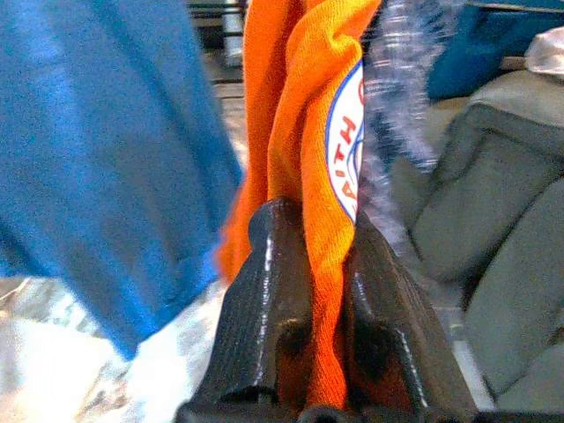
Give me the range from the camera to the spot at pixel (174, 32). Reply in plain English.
The spot at pixel (174, 32) sits 43.4 centimetres from the camera.

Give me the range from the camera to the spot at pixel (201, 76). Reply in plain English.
The spot at pixel (201, 76) sits 48.6 centimetres from the camera.

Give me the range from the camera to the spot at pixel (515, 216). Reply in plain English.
The spot at pixel (515, 216) sits 63.0 centimetres from the camera.

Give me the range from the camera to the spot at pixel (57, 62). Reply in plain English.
The spot at pixel (57, 62) sits 35.3 centimetres from the camera.

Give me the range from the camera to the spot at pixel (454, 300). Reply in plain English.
The spot at pixel (454, 300) sits 90.9 centimetres from the camera.

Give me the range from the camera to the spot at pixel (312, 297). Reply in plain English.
The spot at pixel (312, 297) sits 6.2 centimetres from the camera.

